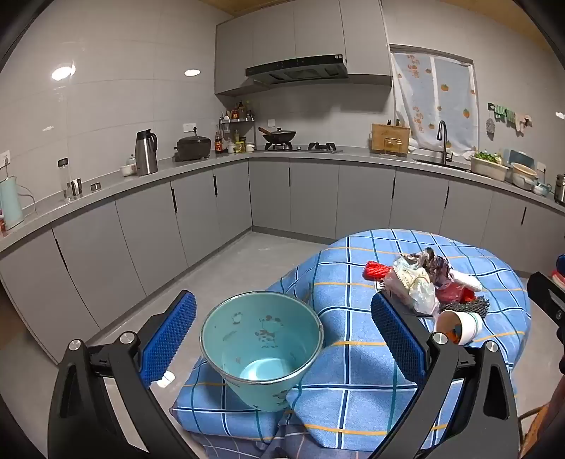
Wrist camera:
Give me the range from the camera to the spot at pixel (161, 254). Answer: 1.22m.
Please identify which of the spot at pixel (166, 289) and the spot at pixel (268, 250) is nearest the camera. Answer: The spot at pixel (166, 289).
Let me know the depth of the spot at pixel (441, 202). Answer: 1.28m.
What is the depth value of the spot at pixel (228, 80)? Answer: 1.82m.
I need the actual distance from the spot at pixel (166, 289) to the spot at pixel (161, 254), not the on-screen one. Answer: 0.27m.
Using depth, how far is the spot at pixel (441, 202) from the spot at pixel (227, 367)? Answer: 1.63m.
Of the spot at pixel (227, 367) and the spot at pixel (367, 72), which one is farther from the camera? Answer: The spot at pixel (367, 72).
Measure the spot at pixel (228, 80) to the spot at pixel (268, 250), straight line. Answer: 1.79m.
